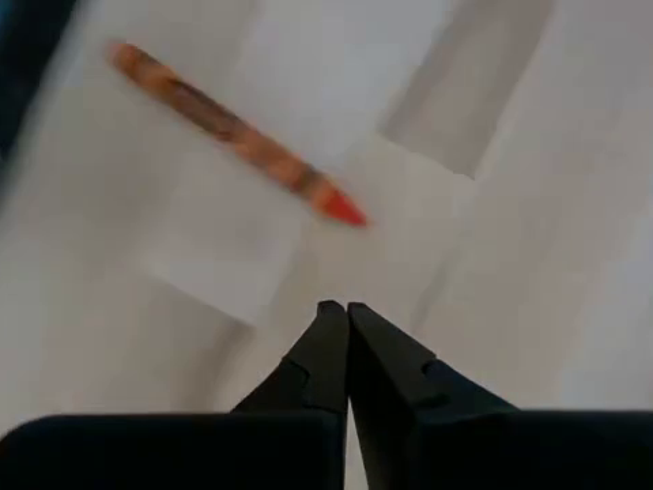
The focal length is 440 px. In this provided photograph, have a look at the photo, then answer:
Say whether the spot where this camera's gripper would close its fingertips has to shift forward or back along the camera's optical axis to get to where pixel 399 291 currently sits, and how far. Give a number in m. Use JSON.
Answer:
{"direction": "forward", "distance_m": 0.023}

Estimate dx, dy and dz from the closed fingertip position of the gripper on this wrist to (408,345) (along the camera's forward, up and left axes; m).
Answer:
(-0.029, 0.000, -0.009)

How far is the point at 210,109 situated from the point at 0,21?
0.222 ft

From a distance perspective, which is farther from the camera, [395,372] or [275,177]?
[275,177]

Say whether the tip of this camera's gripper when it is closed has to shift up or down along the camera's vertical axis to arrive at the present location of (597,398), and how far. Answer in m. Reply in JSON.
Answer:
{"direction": "down", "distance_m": 0.026}

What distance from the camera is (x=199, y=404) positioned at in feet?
0.441

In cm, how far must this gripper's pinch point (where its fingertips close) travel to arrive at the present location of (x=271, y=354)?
3.7

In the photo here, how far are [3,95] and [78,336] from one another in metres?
0.078

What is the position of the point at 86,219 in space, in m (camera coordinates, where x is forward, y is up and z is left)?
(0.135, 0.008, 0.076)

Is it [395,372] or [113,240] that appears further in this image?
[113,240]

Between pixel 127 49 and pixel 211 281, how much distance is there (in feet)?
0.251

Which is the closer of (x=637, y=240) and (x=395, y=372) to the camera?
(x=395, y=372)

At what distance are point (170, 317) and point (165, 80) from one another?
7.3 centimetres

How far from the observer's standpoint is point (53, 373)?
0.445 ft

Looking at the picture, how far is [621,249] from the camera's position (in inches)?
5.13

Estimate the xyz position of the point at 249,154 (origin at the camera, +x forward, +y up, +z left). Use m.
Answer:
(0.132, 0.027, 0.023)

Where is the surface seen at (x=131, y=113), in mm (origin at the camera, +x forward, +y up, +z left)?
(134, 41, 61)

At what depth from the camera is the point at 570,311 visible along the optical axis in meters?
0.131

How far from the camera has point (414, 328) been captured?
0.132m

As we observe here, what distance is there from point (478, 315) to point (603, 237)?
0.042 meters

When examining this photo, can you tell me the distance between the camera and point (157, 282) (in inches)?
5.29

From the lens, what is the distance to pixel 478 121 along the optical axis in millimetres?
131

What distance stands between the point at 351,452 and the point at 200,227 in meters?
0.082

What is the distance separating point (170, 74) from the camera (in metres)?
0.133

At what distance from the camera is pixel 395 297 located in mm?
132
